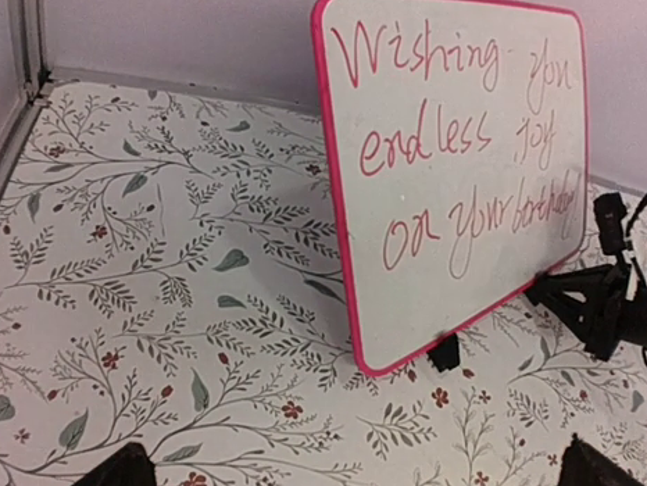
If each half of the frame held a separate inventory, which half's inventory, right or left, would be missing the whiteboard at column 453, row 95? Left.
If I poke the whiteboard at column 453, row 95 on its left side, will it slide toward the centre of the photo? No.
